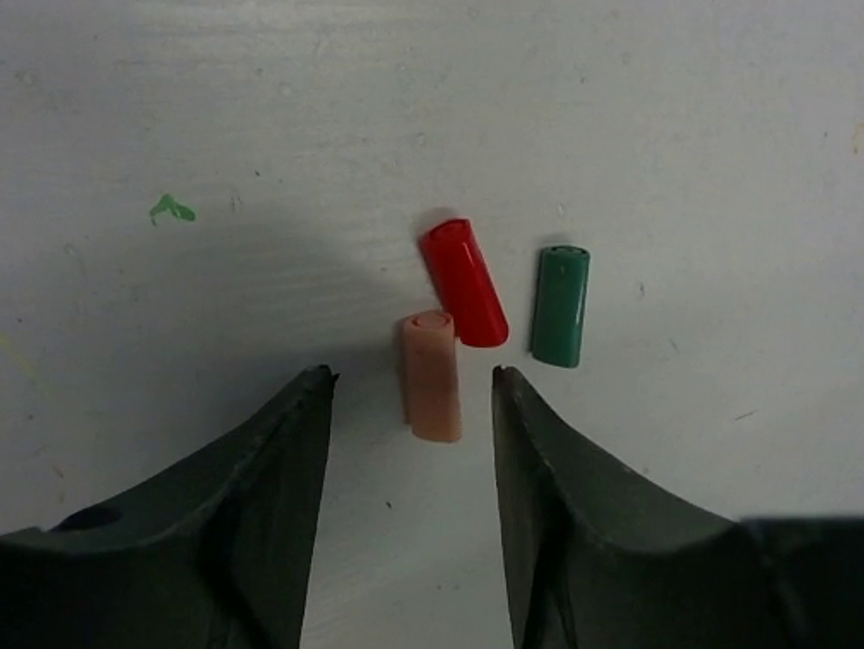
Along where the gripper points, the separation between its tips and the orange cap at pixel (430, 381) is 6 mm.
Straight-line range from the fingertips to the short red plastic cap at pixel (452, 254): 29 mm.
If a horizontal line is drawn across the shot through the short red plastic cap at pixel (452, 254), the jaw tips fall below it.
